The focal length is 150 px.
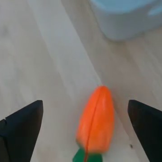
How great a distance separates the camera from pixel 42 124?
198 mm

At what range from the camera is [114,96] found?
0.182 m

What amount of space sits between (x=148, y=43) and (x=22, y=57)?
0.578 feet

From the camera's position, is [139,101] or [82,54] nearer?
[139,101]

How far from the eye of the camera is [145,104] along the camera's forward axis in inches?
3.83

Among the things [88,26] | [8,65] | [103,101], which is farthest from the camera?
[8,65]

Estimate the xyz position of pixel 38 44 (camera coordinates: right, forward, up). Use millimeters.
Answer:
(-65, 217, 55)

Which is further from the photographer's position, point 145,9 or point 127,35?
point 127,35

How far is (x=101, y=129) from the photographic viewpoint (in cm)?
15.3

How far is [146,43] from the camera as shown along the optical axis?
183 mm

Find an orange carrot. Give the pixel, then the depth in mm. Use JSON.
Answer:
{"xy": [96, 121], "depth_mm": 154}

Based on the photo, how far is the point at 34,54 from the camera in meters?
0.216

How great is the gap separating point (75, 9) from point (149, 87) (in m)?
0.145

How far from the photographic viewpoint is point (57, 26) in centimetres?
21.3

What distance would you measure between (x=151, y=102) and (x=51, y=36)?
6.27 inches

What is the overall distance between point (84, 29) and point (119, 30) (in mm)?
71

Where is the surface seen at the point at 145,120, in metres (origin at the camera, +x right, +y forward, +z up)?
(0.038, 0.087, -0.023)

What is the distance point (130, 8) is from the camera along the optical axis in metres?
0.113
